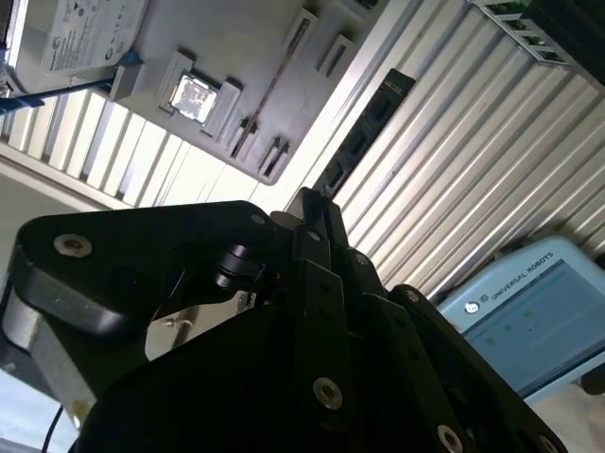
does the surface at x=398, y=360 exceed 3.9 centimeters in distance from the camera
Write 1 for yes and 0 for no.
1
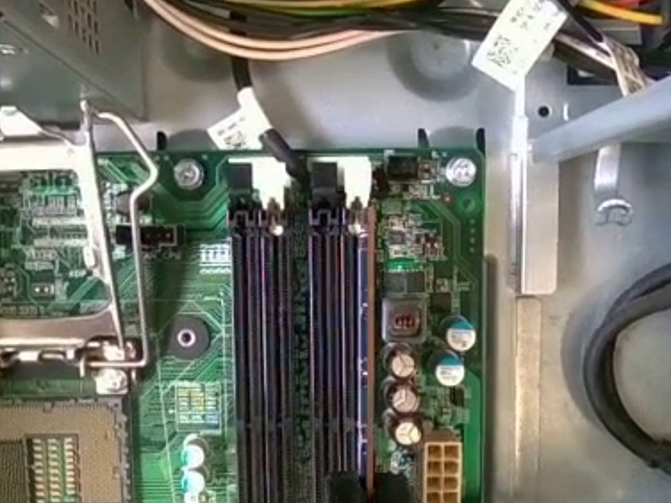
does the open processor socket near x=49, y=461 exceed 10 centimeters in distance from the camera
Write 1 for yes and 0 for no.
1
